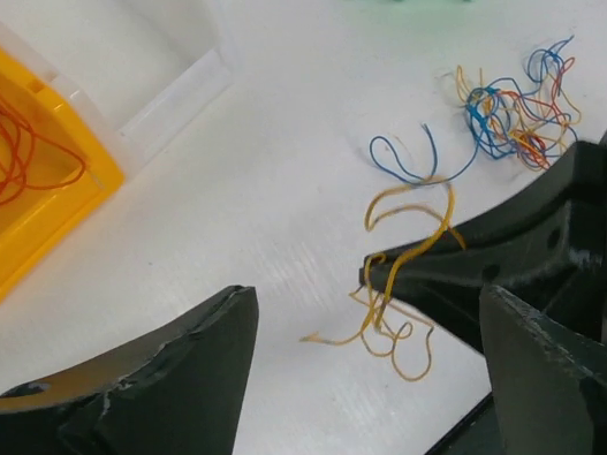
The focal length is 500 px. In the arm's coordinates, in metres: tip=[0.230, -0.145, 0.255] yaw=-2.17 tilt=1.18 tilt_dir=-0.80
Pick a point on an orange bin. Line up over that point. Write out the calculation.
Orange bin: pixel (50, 225)
Where the gripper would land: (229, 337)
Gap right in the picture ~ -0.113 m
Gap up in the picture ~ 0.059 m
Picture right, in the arm's axes = (cos(yaw), sin(yaw)) = (cos(-2.17), sin(-2.17)) = (-0.564, -0.826)
Picture up, in the arm's axes = (-sin(yaw), cos(yaw)) = (0.826, -0.564)
Move = gap right * picture right + gap up * picture up = -0.113 * (-0.564, -0.826) + 0.059 * (0.826, -0.564) = (0.112, 0.060) m
Goal = tip + move = (0.230, -0.145) + (0.112, 0.060) = (0.342, -0.085) m
Distance to move = sqrt(0.112**2 + 0.060**2) = 0.127 m
Already lined up (within 0.02 m)? 0.127 >= 0.02, so no
